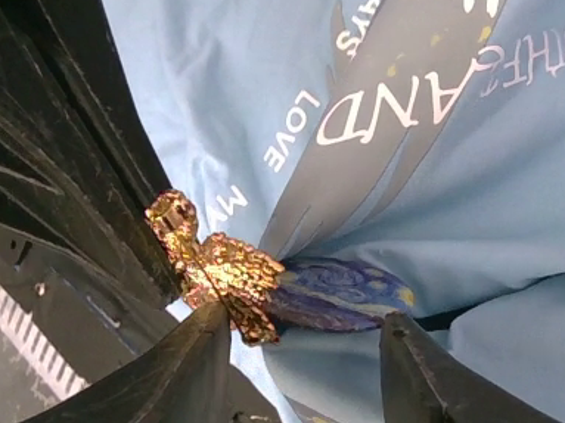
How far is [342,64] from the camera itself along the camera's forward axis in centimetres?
31.9

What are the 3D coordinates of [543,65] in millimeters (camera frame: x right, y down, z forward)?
(105, -58, 253)

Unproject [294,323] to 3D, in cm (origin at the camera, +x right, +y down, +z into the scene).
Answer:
(0.3, 2.7, 15.3)

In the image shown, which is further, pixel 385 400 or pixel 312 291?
pixel 312 291

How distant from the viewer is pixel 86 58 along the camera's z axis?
139mm

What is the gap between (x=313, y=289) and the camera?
15.6cm

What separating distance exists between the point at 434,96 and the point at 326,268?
2.24 inches

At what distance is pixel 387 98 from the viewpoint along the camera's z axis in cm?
17.6

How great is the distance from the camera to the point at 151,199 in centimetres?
15.0

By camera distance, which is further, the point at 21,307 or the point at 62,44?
the point at 21,307

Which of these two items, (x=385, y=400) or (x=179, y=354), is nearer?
(x=179, y=354)

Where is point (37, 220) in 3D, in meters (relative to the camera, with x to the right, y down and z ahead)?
(-0.062, 0.002, 0.165)

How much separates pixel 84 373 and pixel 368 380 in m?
0.296

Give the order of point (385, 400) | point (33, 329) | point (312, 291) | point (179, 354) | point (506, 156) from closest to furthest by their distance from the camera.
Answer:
point (179, 354) < point (385, 400) < point (312, 291) < point (506, 156) < point (33, 329)

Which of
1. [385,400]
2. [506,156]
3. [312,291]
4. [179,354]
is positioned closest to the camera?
[179,354]

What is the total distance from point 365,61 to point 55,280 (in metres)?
0.314

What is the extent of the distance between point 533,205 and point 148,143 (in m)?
0.163

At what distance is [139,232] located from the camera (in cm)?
14.9

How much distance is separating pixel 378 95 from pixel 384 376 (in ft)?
0.258

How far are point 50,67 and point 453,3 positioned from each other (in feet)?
0.350

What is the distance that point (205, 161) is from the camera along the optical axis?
1.171ft

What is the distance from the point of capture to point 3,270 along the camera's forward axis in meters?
0.459

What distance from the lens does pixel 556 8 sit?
0.255m
